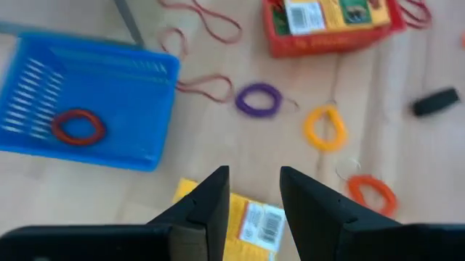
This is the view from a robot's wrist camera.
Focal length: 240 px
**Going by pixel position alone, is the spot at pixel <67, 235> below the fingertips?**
Yes.

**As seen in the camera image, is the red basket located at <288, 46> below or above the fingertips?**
In the camera image, the red basket located at <288, 46> is above the fingertips.

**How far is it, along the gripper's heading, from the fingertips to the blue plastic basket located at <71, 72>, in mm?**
Around 181 mm forward.

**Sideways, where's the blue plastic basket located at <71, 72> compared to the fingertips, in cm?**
Close to 20.0 cm to the left.

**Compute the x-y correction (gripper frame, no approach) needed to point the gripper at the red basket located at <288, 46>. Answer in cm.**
To line the gripper up with the red basket located at <288, 46> in its own frame, it should move 5.0 cm to the right and 5.7 cm up.

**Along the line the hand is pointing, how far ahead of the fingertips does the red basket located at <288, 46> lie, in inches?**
About 7.3 in along the axis.

